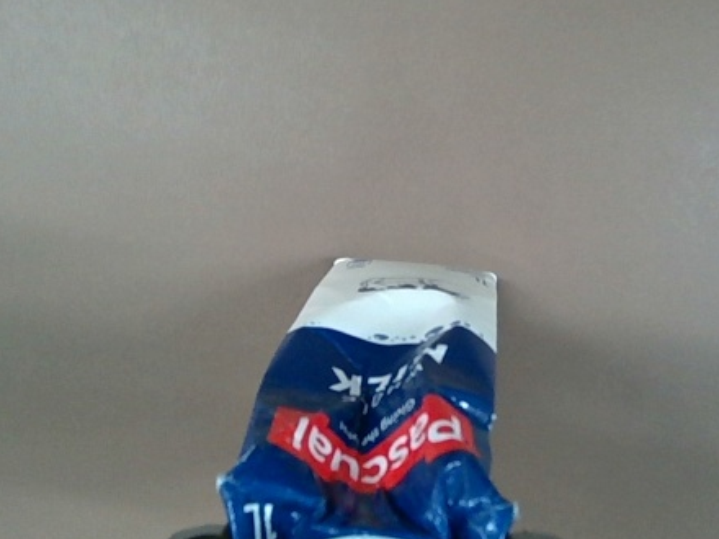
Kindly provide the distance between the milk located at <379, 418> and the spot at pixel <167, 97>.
About 22.7 cm.

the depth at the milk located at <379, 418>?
About 13.2 cm.

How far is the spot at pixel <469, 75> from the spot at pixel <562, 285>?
About 10.9 cm.

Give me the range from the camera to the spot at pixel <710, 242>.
About 29.2 cm.

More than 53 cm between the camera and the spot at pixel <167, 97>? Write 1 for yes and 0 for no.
0

